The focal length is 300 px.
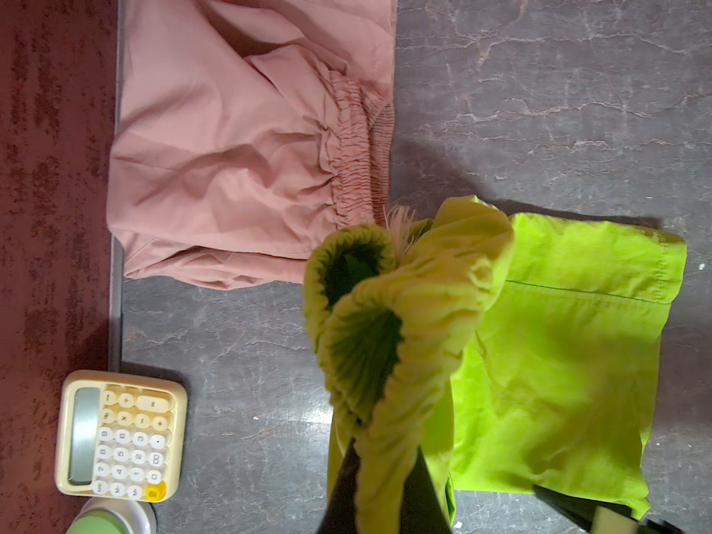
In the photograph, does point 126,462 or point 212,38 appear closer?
point 212,38

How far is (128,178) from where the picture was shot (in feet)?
0.973

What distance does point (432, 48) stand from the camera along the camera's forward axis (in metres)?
0.320

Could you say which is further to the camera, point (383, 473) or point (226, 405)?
point (226, 405)

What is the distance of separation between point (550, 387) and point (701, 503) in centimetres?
25.2

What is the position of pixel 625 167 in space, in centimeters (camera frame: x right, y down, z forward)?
(30.3, -10.5, 31.1)

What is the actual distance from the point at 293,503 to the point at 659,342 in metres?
0.453

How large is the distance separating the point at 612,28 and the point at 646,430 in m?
0.417

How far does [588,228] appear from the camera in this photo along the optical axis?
0.994 ft

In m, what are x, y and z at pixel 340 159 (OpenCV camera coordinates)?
(-0.014, -0.099, 0.296)

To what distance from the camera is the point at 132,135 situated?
0.307 meters

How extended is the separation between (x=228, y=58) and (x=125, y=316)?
284 millimetres

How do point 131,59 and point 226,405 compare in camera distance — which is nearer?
point 131,59

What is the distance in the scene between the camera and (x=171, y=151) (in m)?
0.306

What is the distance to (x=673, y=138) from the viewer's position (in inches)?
12.00

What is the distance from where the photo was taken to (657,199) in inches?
12.21

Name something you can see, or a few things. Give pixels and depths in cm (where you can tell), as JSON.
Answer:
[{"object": "cream calculator", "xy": [119, 437], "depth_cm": 34.6}, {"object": "bunched waistband", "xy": [372, 296]}, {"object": "dusty pink shorts", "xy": [235, 152], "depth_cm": 30.0}]

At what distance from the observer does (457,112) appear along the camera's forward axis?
32.2 cm
